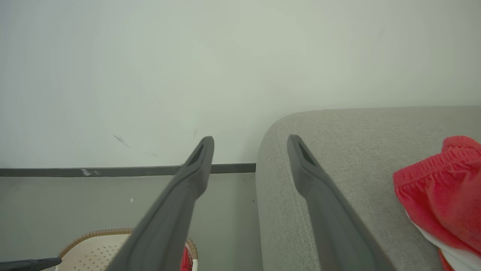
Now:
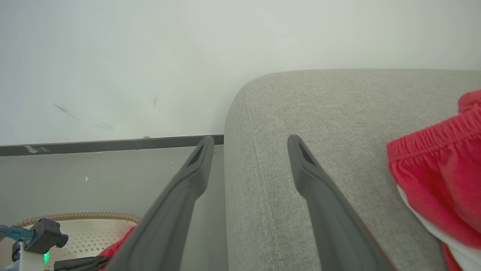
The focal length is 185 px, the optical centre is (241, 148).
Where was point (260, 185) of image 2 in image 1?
[296, 205]
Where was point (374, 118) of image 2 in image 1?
[386, 153]
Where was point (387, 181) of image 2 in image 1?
[396, 203]
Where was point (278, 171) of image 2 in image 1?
hidden
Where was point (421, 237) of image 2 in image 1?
[423, 245]
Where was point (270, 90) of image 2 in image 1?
[298, 128]
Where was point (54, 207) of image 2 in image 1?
[104, 223]
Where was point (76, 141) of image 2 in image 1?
[125, 166]
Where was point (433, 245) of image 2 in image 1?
[432, 251]
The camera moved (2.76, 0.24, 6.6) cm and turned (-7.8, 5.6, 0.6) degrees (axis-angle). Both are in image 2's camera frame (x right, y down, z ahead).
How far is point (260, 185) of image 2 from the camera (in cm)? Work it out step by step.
In image 1: (296, 205)
Lens distortion: small
Corrected for the turn = (296, 205) rotated by (7.8, -5.6, -0.6) degrees = (276, 177)
Shift in x = 276 - 260 = 16 px
Pixels from centre = 276 - 241 = 35 px
Depth = (focal length * move right - pixels from centre * move ahead) / shift = (185 * 2.76 - 35 * 6.6) / 16 = (510.6 - 231) / 16 = 279.6 / 16 = 17.5 cm
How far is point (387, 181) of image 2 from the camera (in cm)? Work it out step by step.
In image 1: (396, 203)
Lens distortion: too large to triangulate
Depth by eye: about 15.0 cm
